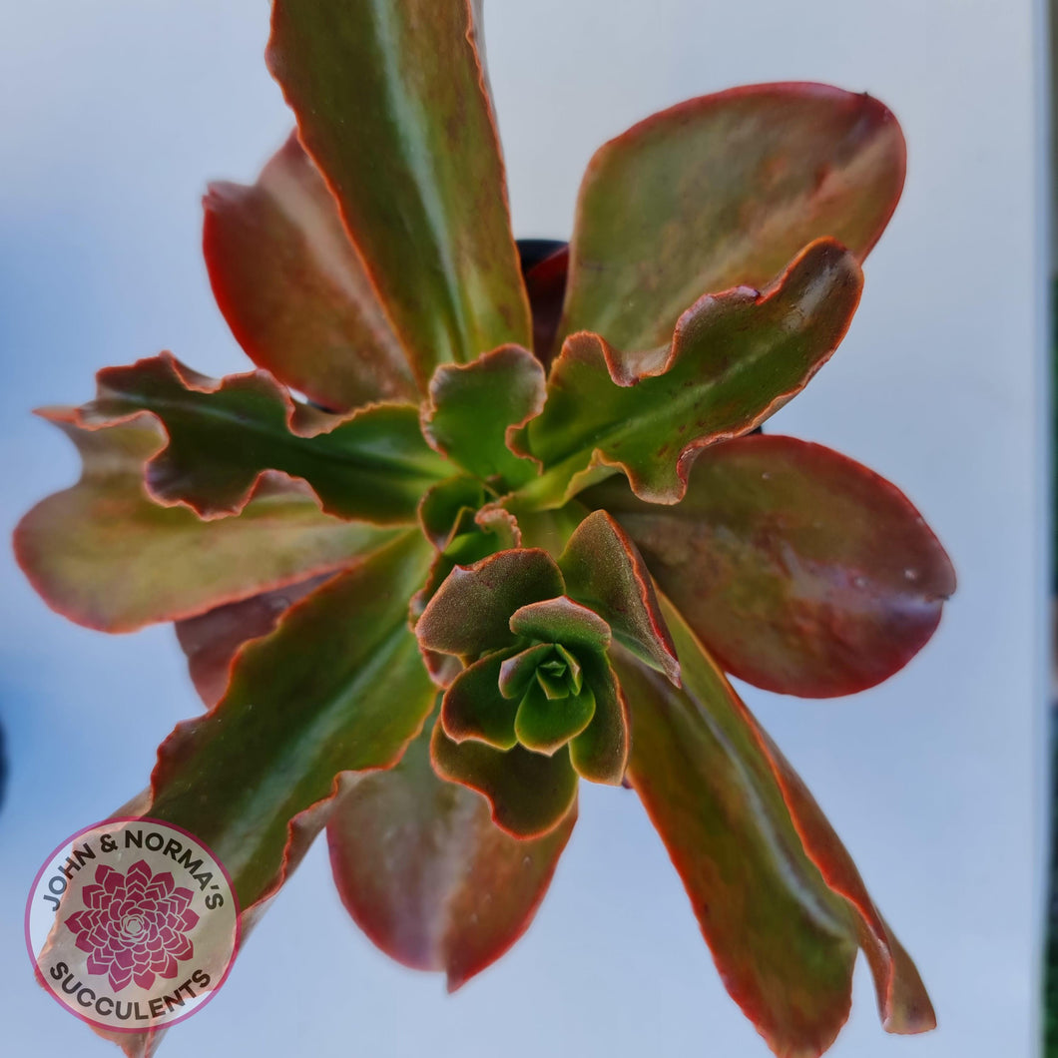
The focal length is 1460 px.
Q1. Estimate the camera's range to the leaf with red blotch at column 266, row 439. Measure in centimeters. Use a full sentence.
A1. The depth of the leaf with red blotch at column 266, row 439 is 23.1 cm.

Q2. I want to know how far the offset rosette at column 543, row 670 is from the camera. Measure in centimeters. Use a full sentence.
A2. The offset rosette at column 543, row 670 is at a depth of 21.8 cm.

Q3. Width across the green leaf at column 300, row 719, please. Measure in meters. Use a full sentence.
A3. The estimated width of the green leaf at column 300, row 719 is 0.030 m.

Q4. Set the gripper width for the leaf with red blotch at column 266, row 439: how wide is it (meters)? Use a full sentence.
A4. The width across the leaf with red blotch at column 266, row 439 works out to 0.021 m.

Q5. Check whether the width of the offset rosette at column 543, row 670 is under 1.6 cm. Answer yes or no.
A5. no

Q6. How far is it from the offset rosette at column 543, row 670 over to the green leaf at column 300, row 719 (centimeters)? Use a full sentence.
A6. Taking depth into account, the offset rosette at column 543, row 670 and the green leaf at column 300, row 719 are 4.6 cm apart.

